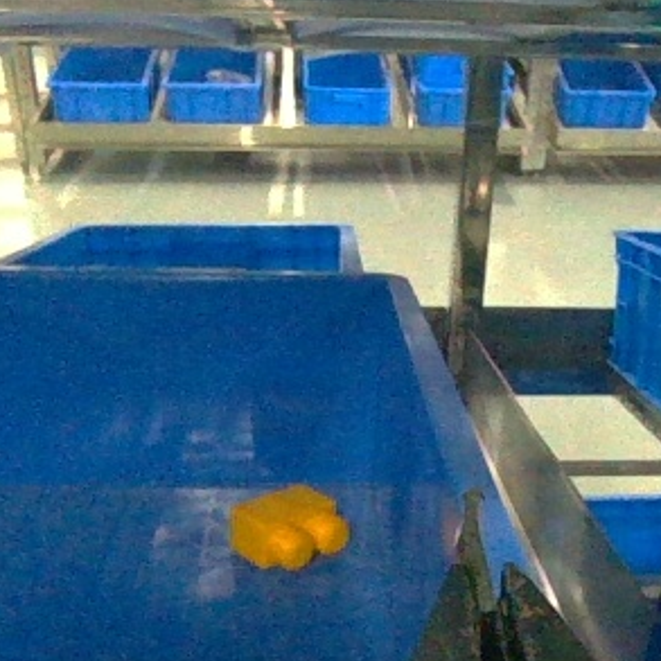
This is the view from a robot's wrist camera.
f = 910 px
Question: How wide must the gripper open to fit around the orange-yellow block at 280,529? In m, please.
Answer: 0.072 m.

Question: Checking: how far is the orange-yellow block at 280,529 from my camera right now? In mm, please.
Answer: 593 mm.

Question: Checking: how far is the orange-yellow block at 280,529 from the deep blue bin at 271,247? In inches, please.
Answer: 21.9 in.

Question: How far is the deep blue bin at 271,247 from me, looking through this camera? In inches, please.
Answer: 42.3 in.

